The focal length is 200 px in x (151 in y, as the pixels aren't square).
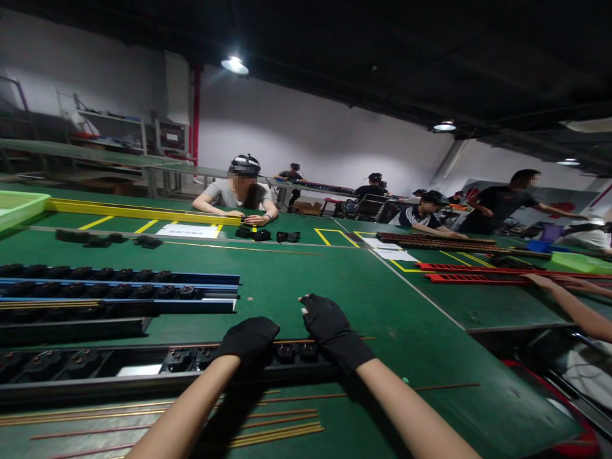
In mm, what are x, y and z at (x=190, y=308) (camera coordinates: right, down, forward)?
(-265, 241, 460)

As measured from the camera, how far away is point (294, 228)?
3.987 ft

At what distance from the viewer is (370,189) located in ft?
11.882

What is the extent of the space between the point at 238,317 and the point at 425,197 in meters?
2.147

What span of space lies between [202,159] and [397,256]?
7034 millimetres

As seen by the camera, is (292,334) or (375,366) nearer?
(375,366)

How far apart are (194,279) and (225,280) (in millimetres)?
81

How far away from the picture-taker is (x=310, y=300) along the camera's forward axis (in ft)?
1.400

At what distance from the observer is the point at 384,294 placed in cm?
68.3

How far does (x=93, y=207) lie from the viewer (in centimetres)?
81.6

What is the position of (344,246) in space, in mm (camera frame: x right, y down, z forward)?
(209, 118, 1079)

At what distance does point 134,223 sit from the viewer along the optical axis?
1.238 meters

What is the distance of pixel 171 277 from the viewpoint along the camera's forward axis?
521 mm

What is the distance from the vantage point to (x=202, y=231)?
94.5 cm

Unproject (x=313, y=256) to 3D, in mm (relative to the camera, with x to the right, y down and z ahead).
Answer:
(35, 162, 919)

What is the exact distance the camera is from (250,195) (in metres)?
1.490

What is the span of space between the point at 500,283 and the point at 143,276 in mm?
1453

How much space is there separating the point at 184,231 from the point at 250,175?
27.78 inches

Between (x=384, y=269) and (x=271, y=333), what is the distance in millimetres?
662
